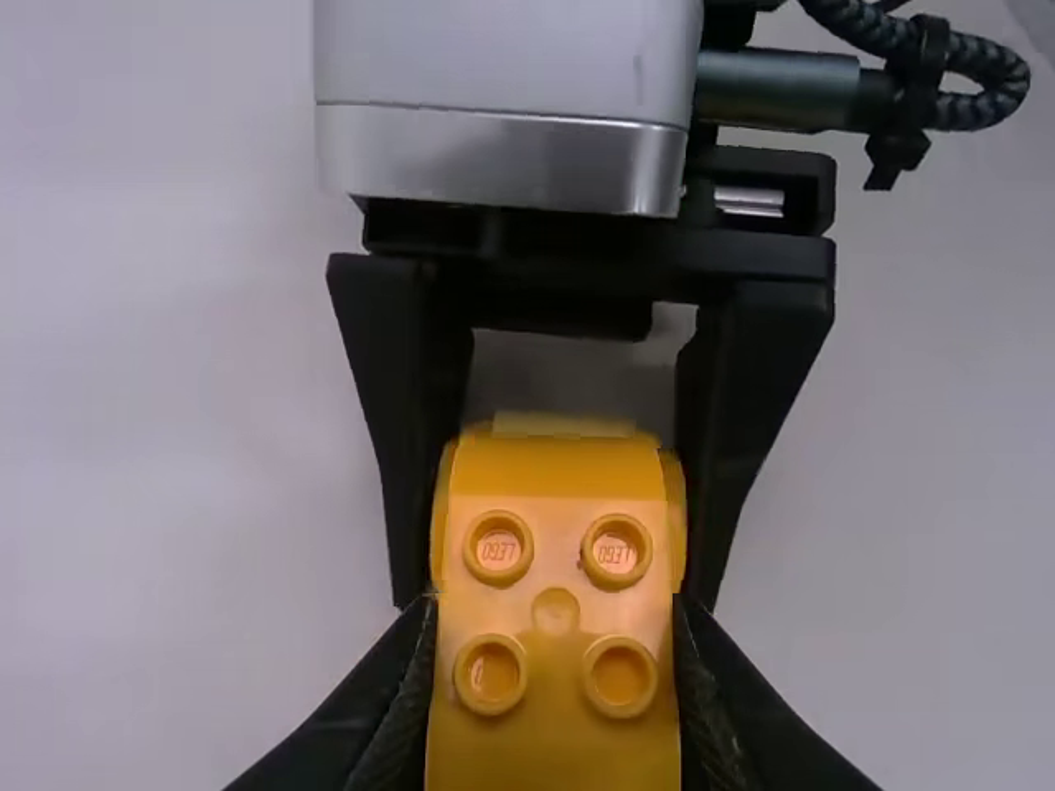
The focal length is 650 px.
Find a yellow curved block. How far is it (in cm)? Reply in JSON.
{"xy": [557, 526], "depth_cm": 9.1}
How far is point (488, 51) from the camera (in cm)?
8.2
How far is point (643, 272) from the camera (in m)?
0.124
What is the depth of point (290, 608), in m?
0.156
